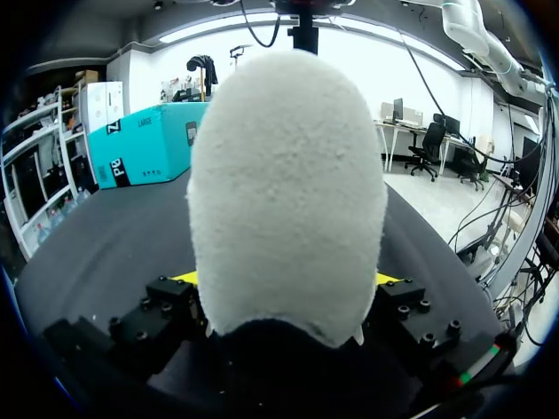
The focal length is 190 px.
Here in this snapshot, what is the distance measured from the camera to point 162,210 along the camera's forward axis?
0.231m

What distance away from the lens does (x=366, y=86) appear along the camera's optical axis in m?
2.506

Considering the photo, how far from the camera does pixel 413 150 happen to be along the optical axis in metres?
2.388

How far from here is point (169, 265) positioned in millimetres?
144

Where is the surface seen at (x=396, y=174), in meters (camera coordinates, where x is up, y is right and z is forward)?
(0.534, 1.806, 2.458)

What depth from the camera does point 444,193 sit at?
1.888 m

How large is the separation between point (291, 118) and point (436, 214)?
222.4 centimetres

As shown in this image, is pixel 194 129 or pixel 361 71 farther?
pixel 361 71

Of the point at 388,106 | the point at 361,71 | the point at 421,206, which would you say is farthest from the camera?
the point at 388,106

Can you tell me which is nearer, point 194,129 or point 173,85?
point 194,129

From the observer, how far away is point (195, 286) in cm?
7.8

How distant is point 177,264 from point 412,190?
8.481 ft

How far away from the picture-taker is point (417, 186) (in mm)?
2071

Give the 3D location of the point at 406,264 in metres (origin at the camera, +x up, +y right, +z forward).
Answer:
(-0.051, 0.113, 0.133)

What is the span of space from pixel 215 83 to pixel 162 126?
8.320 ft

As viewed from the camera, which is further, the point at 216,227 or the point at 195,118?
the point at 195,118

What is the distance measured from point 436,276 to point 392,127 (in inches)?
120.01

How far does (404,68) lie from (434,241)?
13.364ft

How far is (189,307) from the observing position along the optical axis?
70 mm

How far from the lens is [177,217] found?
0.213 metres

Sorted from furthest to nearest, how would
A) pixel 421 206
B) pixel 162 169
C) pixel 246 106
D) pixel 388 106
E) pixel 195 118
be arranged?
pixel 388 106 > pixel 421 206 > pixel 195 118 > pixel 162 169 > pixel 246 106

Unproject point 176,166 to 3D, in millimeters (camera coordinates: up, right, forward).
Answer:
(89, -218, 343)

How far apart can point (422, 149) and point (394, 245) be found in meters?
3.191
